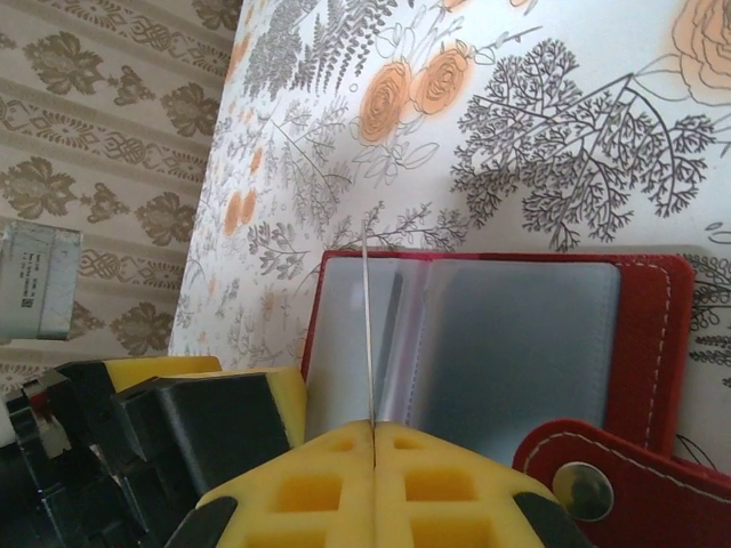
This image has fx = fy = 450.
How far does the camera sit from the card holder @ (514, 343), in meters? It's roughly 0.119 meters from the lens.
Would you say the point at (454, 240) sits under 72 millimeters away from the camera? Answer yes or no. No.
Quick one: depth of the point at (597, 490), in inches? I'd say 3.6 inches.
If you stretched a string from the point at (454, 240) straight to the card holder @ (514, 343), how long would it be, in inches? Somewhere around 1.9 inches.
